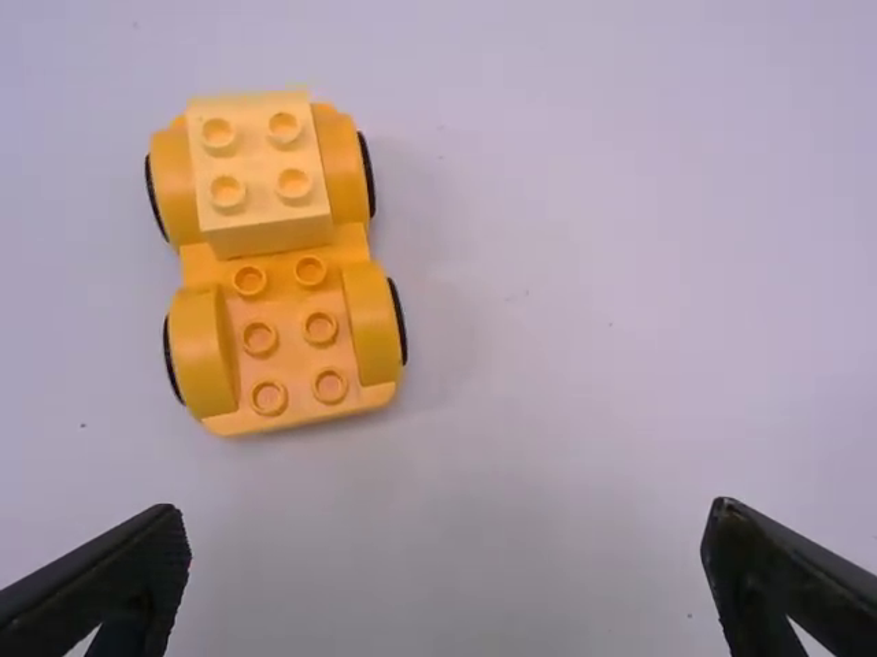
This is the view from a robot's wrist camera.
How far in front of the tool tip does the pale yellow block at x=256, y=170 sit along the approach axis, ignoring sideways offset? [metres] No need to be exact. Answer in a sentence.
Measured along the approach axis, the fingertips are short of the pale yellow block at x=256, y=170 by 0.07 meters.
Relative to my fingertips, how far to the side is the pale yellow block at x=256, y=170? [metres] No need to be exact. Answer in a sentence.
The off-center distance of the pale yellow block at x=256, y=170 from the gripper centerline is 0.05 meters to the left.
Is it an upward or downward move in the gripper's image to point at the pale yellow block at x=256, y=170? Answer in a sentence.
Seen from the hand camera, aiming at the pale yellow block at x=256, y=170 calls for a shift up.
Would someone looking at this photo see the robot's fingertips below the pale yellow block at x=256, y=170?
Yes.
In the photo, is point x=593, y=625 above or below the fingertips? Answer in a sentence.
Point x=593, y=625 appears below the fingertips in the photo.
